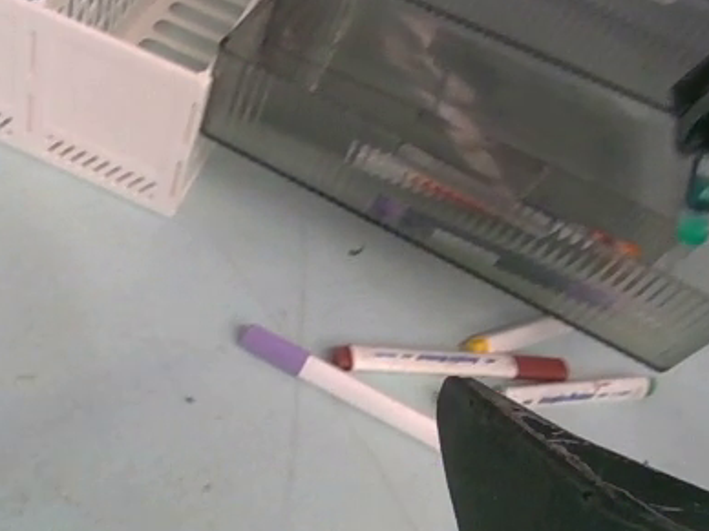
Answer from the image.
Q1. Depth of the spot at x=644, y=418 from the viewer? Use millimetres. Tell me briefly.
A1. The spot at x=644, y=418 sits about 427 mm away.

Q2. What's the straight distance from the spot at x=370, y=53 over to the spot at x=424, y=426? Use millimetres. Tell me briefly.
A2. Straight line: 188 mm.

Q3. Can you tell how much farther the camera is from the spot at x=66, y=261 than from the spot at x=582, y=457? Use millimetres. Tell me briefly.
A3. 250 mm behind.

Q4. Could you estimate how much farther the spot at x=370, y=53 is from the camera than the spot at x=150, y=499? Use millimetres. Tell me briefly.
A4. The spot at x=370, y=53 sits 108 mm further back.

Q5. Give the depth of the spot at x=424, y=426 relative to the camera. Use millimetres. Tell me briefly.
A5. I'd estimate 365 mm.

